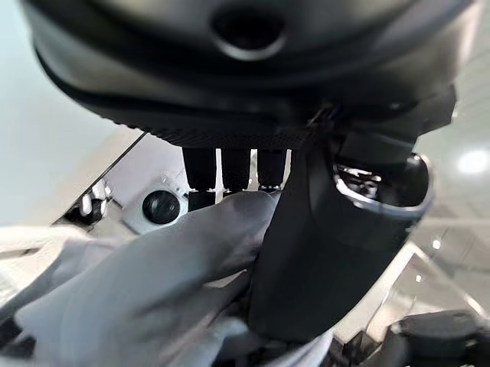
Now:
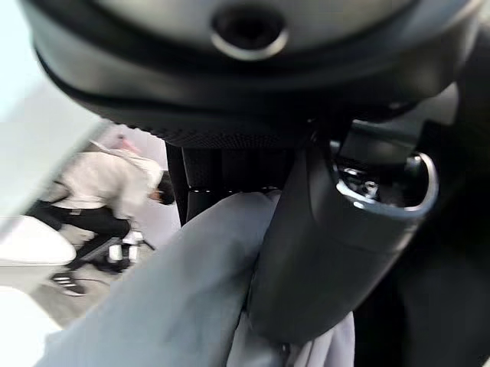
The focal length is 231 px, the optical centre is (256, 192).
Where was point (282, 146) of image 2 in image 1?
on the gripper
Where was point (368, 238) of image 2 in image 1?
on the gripper
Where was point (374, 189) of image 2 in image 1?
on the gripper
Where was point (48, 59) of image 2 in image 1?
on the gripper
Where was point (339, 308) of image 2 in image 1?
on the gripper
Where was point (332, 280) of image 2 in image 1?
on the gripper
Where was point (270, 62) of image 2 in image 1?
on the gripper
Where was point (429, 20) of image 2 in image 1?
on the gripper
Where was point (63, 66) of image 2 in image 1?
on the gripper
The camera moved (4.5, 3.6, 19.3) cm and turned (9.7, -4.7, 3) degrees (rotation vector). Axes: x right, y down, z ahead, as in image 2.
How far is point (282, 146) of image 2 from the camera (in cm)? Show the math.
Match in image 1: it moves with the camera, so can't triangulate
Depth ≈ 7.3 cm
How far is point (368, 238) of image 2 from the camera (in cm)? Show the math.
Match in image 1: it moves with the camera, so can't triangulate
Depth ≈ 5.8 cm
